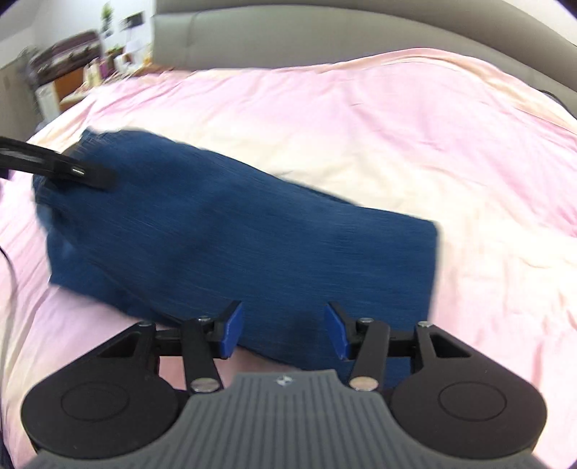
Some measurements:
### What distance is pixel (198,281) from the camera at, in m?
0.163

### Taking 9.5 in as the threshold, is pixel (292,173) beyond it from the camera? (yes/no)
yes

